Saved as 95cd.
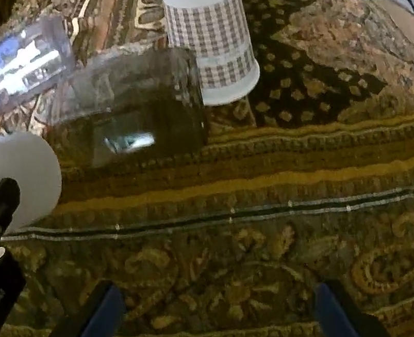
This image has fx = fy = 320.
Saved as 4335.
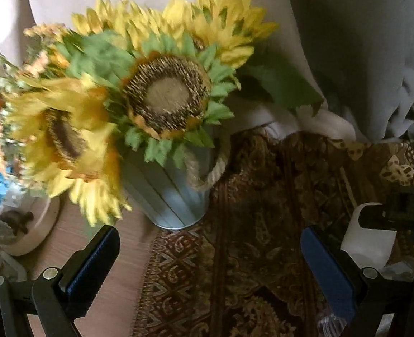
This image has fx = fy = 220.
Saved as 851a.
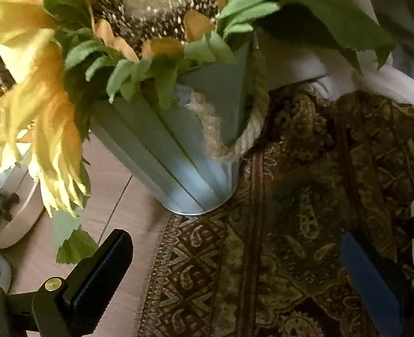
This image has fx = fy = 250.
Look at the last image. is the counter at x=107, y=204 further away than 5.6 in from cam Yep
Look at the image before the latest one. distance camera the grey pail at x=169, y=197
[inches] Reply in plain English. The grey pail at x=169, y=197 lies at roughly 9.0 in from the camera.
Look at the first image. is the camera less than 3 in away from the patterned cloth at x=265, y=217 Nope
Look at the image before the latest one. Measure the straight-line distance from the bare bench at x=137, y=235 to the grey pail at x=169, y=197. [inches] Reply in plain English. The grey pail at x=169, y=197 lies at a distance from the bare bench at x=137, y=235 of about 4.3 in.
